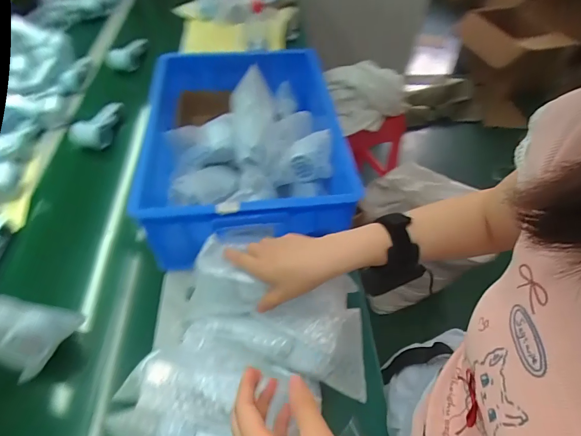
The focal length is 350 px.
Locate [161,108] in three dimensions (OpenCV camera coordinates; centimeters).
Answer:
(-23.6, -19.9, 64.8)

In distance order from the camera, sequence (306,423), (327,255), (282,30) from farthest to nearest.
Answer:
(282,30)
(327,255)
(306,423)

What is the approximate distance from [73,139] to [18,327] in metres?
0.452

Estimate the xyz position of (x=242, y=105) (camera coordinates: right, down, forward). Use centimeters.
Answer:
(-8.7, -20.3, 64.2)

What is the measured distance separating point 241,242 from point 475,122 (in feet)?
7.947

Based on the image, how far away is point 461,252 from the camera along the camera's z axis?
0.384m

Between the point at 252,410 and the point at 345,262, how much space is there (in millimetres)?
172

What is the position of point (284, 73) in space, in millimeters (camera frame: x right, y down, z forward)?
(-13, -316, 776)

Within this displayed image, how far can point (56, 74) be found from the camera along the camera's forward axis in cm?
87.8

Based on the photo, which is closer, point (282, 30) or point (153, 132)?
point (153, 132)

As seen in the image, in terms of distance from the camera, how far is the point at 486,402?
8.29 inches

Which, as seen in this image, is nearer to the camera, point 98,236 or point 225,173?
point 225,173

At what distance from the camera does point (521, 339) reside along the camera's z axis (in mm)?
198

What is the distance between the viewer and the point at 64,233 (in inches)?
32.29

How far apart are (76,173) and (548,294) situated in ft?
2.921

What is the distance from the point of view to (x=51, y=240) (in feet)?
2.643

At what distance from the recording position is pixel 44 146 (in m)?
0.773

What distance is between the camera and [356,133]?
128.3 cm

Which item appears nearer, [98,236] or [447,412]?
[447,412]

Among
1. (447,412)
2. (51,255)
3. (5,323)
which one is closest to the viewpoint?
(447,412)

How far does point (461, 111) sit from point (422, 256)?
2.338 meters

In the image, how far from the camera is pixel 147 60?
97.1 centimetres

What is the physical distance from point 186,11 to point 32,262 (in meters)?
0.817
